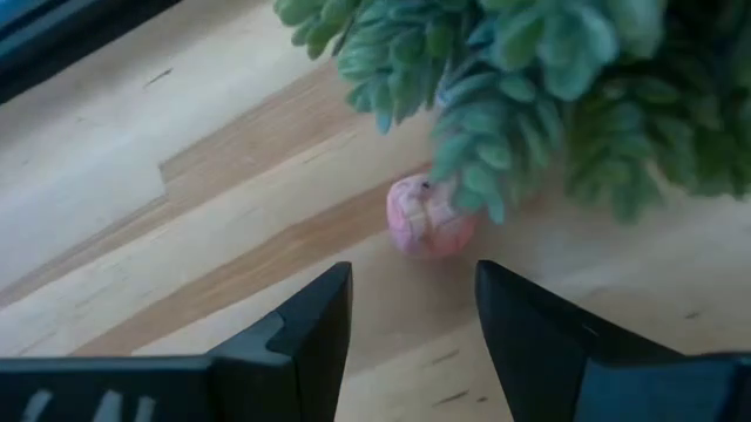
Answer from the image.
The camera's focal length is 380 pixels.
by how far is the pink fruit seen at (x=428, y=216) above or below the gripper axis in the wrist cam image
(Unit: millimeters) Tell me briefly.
12 mm up.
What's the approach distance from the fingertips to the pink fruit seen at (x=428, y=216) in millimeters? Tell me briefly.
Still 17 mm.
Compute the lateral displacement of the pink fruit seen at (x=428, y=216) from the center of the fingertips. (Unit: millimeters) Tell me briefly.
Around 4 mm to the right.
